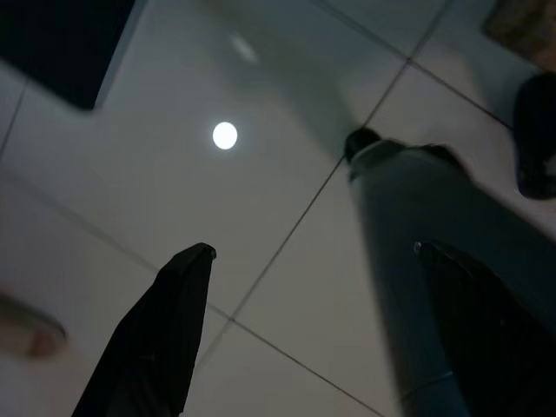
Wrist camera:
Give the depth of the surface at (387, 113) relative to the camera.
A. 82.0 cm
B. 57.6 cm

B

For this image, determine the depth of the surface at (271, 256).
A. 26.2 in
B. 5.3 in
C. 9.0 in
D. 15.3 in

A

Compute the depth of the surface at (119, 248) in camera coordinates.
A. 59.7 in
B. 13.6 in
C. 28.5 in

C

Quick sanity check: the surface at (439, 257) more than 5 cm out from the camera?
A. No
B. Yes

B

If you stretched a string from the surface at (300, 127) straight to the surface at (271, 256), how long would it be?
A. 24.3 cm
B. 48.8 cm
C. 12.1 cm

A

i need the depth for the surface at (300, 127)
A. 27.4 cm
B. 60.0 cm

B

